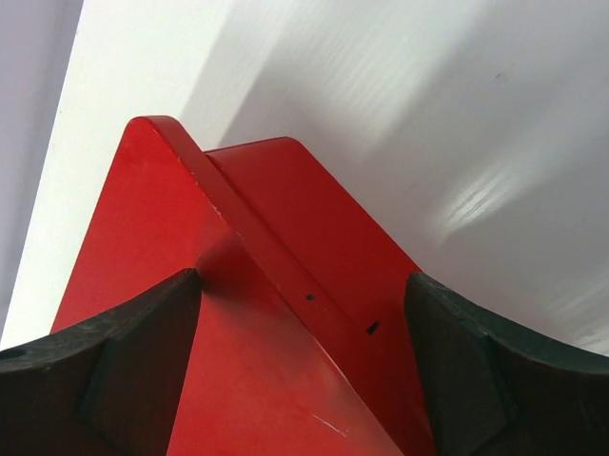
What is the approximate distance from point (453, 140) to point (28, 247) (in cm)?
39.2

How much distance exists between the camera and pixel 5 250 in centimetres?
39.2

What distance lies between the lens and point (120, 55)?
238mm

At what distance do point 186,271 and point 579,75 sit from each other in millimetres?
140

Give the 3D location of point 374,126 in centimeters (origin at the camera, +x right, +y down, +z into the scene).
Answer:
(2.8, -4.1, 16.6)

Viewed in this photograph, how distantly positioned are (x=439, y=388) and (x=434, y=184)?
7.8cm

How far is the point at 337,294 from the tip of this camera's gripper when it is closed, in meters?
0.016

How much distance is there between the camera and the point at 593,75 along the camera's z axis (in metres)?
0.123

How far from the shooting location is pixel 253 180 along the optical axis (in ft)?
0.521

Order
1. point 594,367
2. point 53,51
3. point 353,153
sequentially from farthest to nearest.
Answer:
point 53,51
point 353,153
point 594,367

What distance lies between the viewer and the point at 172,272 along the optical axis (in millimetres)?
156

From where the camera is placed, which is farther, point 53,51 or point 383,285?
point 53,51

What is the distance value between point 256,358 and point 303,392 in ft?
0.066

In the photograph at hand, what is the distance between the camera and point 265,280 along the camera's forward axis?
12.7 cm

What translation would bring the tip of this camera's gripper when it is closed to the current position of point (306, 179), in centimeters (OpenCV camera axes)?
(0.2, -3.9, 2.5)

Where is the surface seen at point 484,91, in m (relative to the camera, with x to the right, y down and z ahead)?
(0.062, -0.047, 0.140)

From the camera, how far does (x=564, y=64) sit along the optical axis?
0.126m

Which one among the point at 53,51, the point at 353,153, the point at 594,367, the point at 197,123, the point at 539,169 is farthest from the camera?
the point at 53,51

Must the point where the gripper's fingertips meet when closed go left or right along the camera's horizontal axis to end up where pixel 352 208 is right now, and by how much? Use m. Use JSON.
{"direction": "right", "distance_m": 0.021}

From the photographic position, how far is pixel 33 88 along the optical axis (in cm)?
27.9

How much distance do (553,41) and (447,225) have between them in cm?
7.0

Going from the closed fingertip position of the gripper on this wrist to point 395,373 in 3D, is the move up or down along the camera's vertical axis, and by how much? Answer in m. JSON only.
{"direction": "down", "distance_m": 0.027}

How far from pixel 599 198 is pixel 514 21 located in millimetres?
63

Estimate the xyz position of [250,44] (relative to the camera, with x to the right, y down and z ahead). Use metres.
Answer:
(-0.024, -0.084, 0.187)

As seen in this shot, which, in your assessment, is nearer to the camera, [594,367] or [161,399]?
[594,367]

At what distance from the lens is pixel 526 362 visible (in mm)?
69

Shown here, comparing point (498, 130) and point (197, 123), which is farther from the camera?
point (197, 123)
